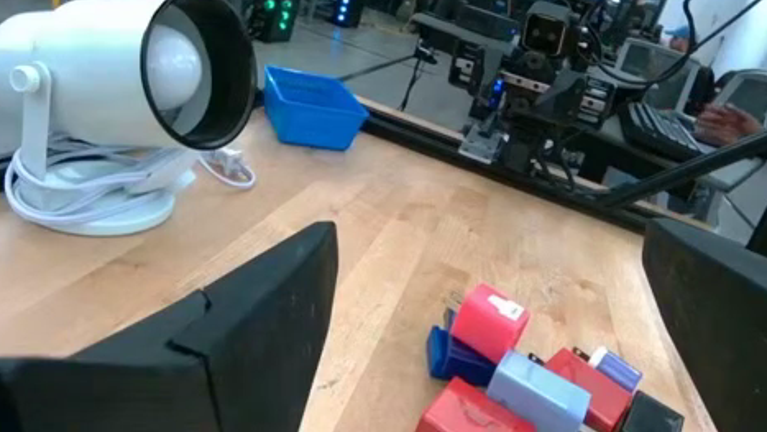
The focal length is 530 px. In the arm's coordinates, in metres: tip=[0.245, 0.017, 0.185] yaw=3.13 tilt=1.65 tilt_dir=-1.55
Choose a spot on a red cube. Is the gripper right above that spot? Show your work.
Red cube: pixel (491, 319)
Where the gripper would land: below the picture
Gap right in the picture ~ 0.065 m
Gap up in the picture ~ 0.188 m
Picture right, in the arm's axes = (cos(yaw), sin(yaw)) = (cos(3.13), sin(3.13)) = (-1.000, 0.012)
Picture up, in the arm's axes = (-sin(yaw), cos(yaw)) = (-0.012, -1.000)
Move = gap right * picture right + gap up * picture up = 0.065 * (-1.000, 0.012) + 0.188 * (-0.012, -1.000) = (-0.067, -0.187) m
New position = tip + move = (0.245, 0.017) + (-0.067, -0.187) = (0.178, -0.170) m
Distance to move = sqrt((-0.067)**2 + (-0.187)**2) = 0.199 m
Lined up (within 0.02 m)? 0.199 >= 0.02, so no
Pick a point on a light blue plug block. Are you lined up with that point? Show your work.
Light blue plug block: pixel (528, 388)
Where the gripper would land: below the picture
Gap right in the picture ~ 0.090 m
Gap up in the picture ~ 0.157 m
Picture right, in the arm's axes = (cos(yaw), sin(yaw)) = (cos(3.13), sin(3.13)) = (-1.000, 0.012)
Picture up, in the arm's axes = (-sin(yaw), cos(yaw)) = (-0.012, -1.000)
Move = gap right * picture right + gap up * picture up = 0.090 * (-1.000, 0.012) + 0.157 * (-0.012, -1.000) = (-0.092, -0.156) m
New position = tip + move = (0.245, 0.017) + (-0.092, -0.156) = (0.153, -0.139) m
Distance to move = sqrt((-0.092)**2 + (-0.156)**2) = 0.181 m
Lined up (within 0.02 m)? 0.181 >= 0.02, so no
